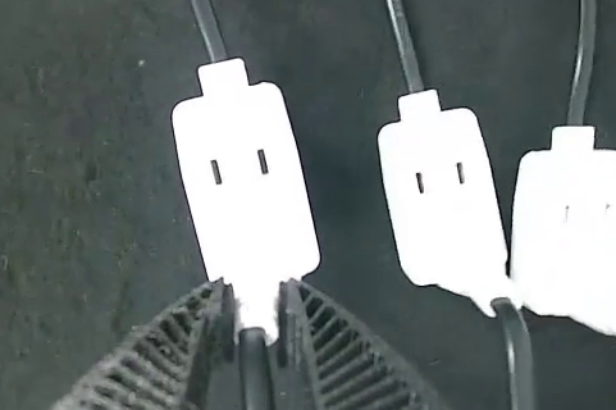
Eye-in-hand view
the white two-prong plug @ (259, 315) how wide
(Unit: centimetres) 2.8 cm.
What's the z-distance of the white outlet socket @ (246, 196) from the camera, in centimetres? 14.0 cm.
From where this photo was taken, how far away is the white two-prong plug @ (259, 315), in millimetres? 134 mm.
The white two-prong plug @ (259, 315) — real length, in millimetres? 62 mm.
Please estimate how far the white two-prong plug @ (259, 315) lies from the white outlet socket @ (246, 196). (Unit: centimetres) 2.9 cm.
